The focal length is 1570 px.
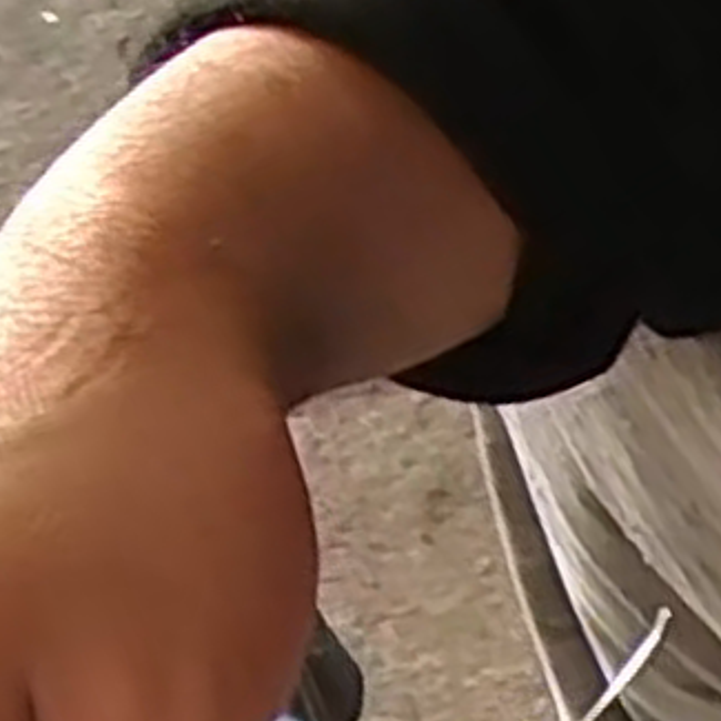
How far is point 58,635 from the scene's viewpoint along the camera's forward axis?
20.3 cm

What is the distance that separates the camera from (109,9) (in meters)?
1.35

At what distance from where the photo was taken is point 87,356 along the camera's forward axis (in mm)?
220

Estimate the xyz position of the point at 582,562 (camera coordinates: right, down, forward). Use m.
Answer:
(0.068, 0.062, 0.488)

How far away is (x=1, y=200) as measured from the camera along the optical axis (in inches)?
47.96

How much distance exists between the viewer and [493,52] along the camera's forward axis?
0.29 metres

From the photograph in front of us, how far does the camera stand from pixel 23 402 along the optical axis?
0.22 meters

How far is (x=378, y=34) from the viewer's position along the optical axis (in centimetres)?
27.2

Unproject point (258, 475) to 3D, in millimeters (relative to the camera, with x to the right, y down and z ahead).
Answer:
(-14, 16, 221)

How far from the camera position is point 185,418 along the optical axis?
22.1cm

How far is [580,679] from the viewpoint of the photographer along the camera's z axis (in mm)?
596

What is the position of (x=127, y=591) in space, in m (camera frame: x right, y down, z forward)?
(-0.031, 0.031, 0.206)
